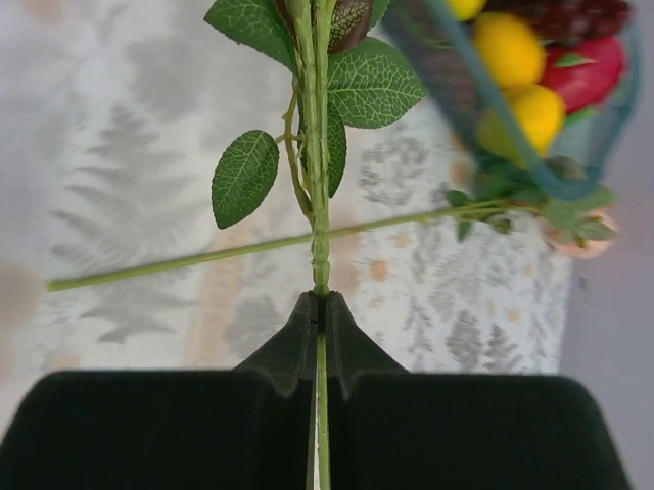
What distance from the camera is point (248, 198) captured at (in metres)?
0.13

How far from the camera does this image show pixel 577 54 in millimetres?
384

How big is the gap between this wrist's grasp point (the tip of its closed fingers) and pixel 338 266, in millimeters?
198

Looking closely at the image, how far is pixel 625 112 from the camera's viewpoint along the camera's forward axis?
0.44 metres

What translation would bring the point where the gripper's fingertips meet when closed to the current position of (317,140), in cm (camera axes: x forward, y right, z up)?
(-3.1, -0.2, 5.1)

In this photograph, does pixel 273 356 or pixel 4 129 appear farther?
pixel 4 129

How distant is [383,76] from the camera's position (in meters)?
0.13

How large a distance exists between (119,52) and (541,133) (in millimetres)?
349

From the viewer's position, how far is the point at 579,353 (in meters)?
0.52

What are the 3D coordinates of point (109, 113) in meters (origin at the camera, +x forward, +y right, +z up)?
(0.257, -0.140, 0.088)

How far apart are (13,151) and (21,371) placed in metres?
0.13

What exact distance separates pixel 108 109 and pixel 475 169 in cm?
34.7

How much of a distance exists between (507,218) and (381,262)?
0.554ft

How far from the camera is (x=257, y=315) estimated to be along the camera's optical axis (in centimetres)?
31.1

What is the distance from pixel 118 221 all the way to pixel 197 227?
0.05 metres

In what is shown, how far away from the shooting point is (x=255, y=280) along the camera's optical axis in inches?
12.18

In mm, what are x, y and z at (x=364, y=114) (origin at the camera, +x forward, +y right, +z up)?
(130, 12, 44)

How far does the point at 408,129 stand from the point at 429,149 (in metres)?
0.03

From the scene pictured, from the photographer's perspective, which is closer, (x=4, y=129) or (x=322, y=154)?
(x=322, y=154)

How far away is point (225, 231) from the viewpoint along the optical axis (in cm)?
29.6

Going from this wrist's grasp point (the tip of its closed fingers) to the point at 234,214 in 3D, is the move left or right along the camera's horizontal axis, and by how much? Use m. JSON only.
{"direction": "left", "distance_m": 0.029}

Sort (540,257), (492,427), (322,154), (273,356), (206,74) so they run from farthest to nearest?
(540,257) > (206,74) > (322,154) > (273,356) > (492,427)

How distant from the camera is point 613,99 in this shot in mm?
437

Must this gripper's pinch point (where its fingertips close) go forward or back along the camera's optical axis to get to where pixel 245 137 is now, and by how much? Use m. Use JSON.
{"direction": "back", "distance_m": 0.023}

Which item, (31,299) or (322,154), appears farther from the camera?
(31,299)

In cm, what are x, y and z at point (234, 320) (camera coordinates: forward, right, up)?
(30.2, -7.0, -5.3)

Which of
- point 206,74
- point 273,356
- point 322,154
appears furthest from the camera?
point 206,74
